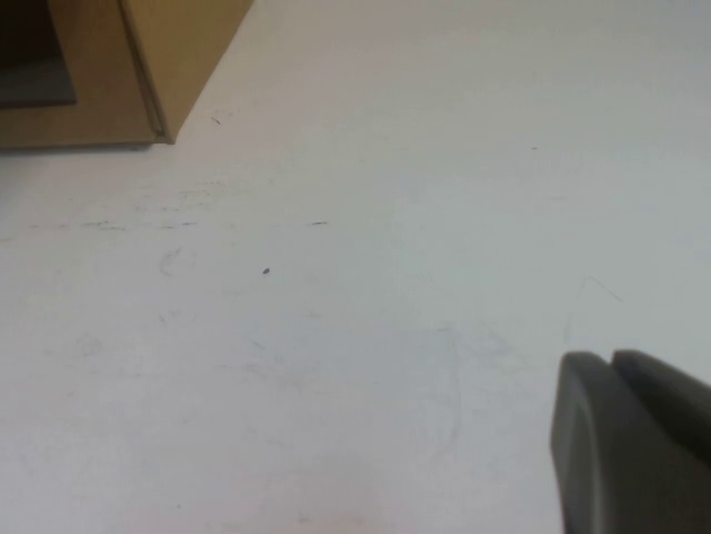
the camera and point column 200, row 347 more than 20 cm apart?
yes

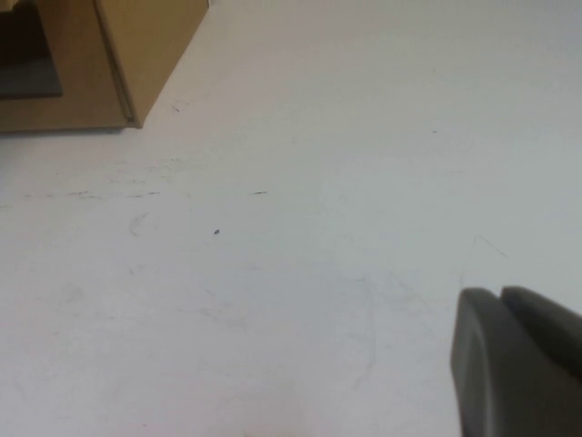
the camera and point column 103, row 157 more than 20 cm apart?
yes

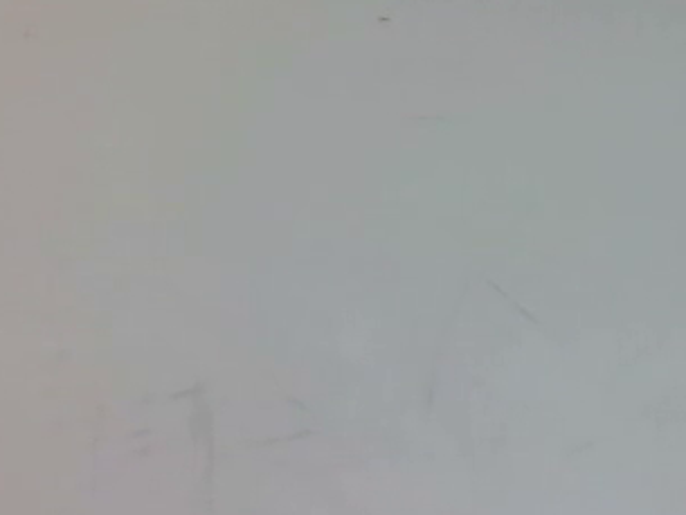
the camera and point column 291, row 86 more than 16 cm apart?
yes

